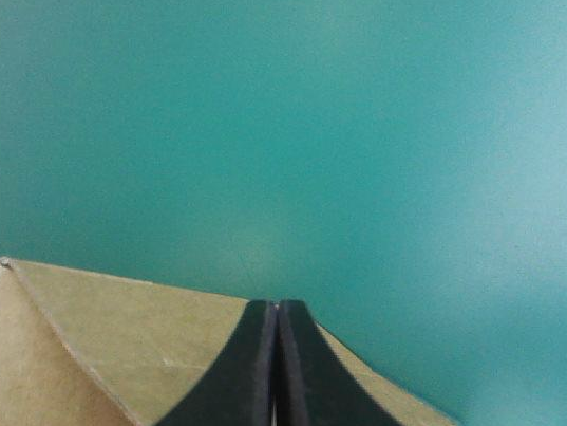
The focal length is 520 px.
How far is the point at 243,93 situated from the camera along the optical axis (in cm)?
34.3

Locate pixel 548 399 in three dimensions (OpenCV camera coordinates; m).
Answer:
(0.117, 0.082, 0.238)

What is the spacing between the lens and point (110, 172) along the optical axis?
0.397 meters

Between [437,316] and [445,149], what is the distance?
8.5 cm

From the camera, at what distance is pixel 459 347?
0.849 feet

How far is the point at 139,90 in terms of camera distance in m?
0.393

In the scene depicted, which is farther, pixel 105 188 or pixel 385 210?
pixel 105 188

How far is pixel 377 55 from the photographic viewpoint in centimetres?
29.9

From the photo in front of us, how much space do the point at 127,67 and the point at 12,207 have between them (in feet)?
0.543

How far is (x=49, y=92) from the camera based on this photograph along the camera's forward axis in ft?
1.472

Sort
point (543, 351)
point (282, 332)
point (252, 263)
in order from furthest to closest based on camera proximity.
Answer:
1. point (252, 263)
2. point (543, 351)
3. point (282, 332)

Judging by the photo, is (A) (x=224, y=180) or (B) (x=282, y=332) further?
(A) (x=224, y=180)

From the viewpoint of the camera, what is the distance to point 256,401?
0.079 meters

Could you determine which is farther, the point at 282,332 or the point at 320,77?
the point at 320,77

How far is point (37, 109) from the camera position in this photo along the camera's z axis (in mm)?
454

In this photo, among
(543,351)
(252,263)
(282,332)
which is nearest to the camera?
(282,332)

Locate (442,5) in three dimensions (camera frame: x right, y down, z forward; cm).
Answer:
(8.6, -11.2, 28.3)

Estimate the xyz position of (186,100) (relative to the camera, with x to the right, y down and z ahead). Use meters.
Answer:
(-0.069, -0.080, 0.368)

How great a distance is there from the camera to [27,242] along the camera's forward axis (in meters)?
0.434

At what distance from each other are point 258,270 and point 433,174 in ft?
0.385

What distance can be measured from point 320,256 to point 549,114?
136 mm

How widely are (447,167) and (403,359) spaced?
0.101 metres

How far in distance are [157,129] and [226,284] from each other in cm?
12.9
